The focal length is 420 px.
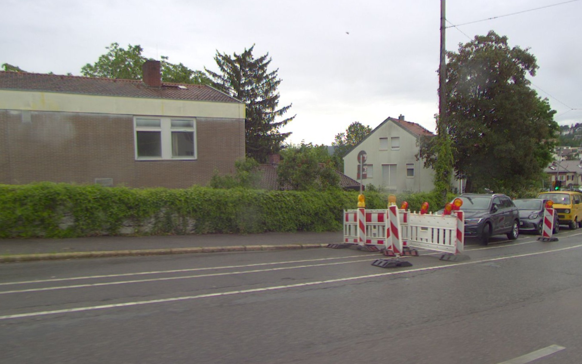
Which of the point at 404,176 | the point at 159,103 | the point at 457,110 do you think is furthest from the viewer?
the point at 404,176

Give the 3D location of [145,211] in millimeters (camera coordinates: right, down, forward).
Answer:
(-4201, 809, 11929)

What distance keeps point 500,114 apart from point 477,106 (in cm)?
350

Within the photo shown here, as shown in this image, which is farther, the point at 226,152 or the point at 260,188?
the point at 226,152

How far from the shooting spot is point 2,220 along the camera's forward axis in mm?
9977

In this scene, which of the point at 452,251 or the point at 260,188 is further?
the point at 260,188

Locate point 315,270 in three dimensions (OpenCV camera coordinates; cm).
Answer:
(47, 166, 826)

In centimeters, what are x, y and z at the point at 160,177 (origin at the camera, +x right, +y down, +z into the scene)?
(-672, -23, 2133)

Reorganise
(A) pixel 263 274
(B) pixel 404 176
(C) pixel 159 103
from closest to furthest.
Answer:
(A) pixel 263 274
(C) pixel 159 103
(B) pixel 404 176

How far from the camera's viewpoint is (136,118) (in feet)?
67.8

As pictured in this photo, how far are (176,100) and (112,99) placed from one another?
123 inches

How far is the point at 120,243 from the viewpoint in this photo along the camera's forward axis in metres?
9.70

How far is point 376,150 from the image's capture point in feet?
152

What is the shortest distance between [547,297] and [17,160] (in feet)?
64.3

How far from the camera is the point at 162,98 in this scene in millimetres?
21275

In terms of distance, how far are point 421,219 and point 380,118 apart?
35.6m

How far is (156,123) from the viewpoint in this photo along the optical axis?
21273mm

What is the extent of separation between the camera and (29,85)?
19.0 metres

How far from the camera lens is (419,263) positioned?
929 centimetres

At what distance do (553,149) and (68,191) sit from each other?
44.1 m

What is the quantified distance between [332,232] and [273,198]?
90.6 inches

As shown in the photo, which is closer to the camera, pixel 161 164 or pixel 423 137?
pixel 161 164

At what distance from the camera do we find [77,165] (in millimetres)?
19184
